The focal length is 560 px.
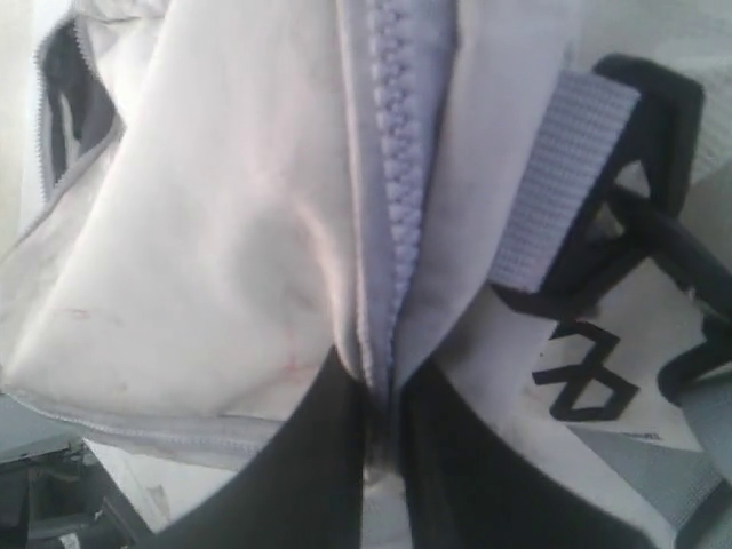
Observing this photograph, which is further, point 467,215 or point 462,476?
point 467,215

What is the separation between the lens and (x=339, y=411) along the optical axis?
0.291 ft

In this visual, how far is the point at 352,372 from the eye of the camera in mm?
100

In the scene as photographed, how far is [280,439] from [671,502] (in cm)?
16.6

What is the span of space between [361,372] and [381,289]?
16 millimetres

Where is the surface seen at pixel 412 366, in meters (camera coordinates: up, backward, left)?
(-0.021, -0.100, -0.008)

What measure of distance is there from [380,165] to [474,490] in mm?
49

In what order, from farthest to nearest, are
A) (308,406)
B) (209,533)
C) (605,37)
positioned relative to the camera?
(605,37)
(308,406)
(209,533)

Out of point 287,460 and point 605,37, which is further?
point 605,37

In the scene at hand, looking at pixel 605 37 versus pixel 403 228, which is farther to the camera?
pixel 605 37

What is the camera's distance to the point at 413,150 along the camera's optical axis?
0.091m

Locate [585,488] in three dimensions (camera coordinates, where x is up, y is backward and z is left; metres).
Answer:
(-0.086, -0.205, -0.079)

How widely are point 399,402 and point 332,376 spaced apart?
0.014 m

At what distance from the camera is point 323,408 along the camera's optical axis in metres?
0.090

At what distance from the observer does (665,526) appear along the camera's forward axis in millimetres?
190

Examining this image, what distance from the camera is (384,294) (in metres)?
0.095

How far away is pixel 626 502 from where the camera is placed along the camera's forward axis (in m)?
0.197

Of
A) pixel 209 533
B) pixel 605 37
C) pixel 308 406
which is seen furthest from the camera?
pixel 605 37

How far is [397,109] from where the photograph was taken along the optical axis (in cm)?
8.9

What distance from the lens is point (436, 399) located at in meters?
0.090

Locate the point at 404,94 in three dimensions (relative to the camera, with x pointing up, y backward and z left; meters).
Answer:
(0.024, -0.089, -0.006)
